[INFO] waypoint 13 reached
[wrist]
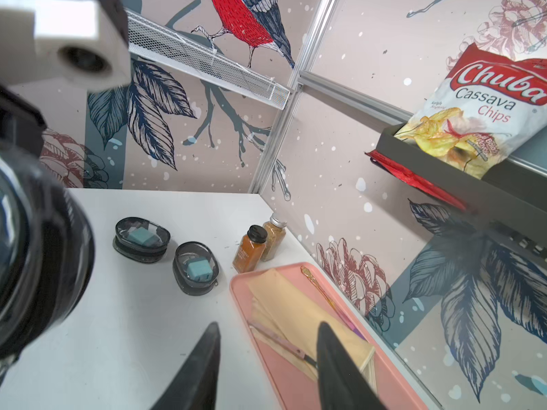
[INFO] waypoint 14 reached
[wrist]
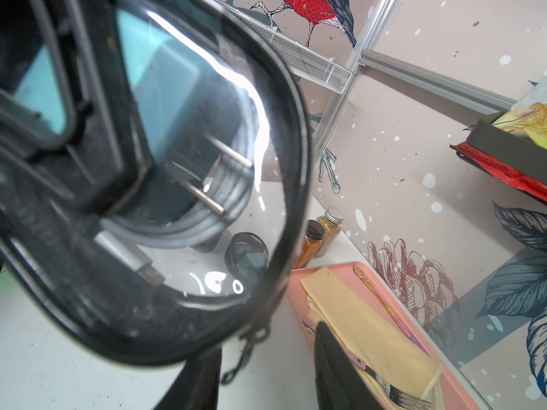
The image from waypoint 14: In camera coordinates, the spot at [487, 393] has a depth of four hundred seventy-one millimetres.
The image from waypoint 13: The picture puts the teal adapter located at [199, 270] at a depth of four hundred forty-six millimetres.
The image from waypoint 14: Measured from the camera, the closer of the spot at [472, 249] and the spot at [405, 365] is the spot at [405, 365].
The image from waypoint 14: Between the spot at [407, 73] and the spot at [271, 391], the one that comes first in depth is the spot at [271, 391].
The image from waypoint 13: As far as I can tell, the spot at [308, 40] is seven hundred three millimetres from the camera.
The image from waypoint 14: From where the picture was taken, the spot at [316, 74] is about five hundred eighty-eight millimetres away.
